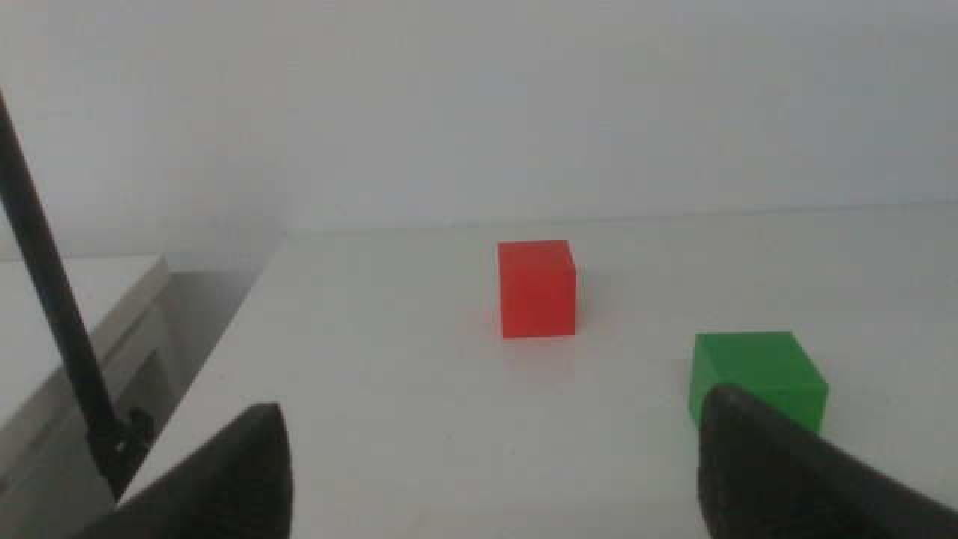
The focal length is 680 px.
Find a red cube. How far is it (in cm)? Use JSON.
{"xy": [538, 288], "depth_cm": 46.1}
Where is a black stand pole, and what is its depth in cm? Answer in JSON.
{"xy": [60, 322], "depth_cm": 41.1}
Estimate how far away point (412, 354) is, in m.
0.47
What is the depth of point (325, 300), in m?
0.55
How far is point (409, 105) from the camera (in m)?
0.60
